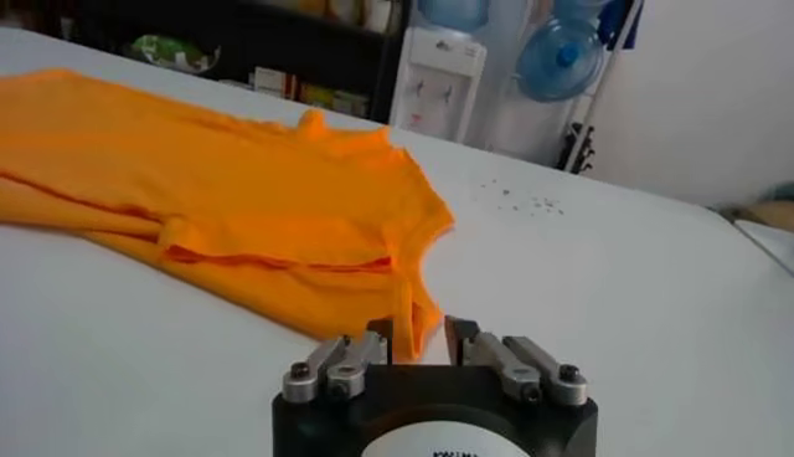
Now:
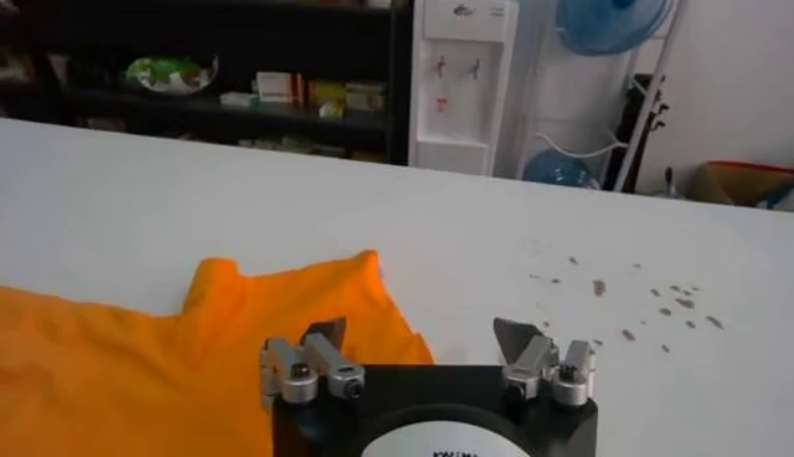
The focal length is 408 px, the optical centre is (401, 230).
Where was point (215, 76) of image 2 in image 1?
[215, 63]
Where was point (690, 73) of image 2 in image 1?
[614, 130]
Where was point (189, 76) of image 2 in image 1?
[191, 58]
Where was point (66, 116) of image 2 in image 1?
hidden
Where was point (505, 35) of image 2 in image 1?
[474, 72]
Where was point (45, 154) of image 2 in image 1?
[148, 78]
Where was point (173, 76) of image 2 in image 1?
[178, 55]
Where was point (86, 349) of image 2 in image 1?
[231, 164]
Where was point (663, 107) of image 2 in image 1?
[590, 151]
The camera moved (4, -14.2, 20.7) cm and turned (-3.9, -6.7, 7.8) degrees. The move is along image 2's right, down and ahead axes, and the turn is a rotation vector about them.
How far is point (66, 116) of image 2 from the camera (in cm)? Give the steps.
Same point in image 1: hidden, so can't triangulate
Estimated depth ≈ 162.1 cm
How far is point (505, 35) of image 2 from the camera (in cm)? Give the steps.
Same point in image 1: (474, 72)
Lens distortion: small
Without the rotation = (474, 72) rotated by (3.9, 6.7, -7.8) degrees = (502, 22)
Shift in y = 22 - 35 = -13 px
Pixels from centre = 22 - 230 = -208 px
Depth = (focal length · move down - pixels from centre · move ahead) / shift = (408 · (-14.2) - (-208) · 20.7) / (-13) = (-5793.6 - (-4305.6)) / (-13) = -1488 / (-13) = 114.5 cm
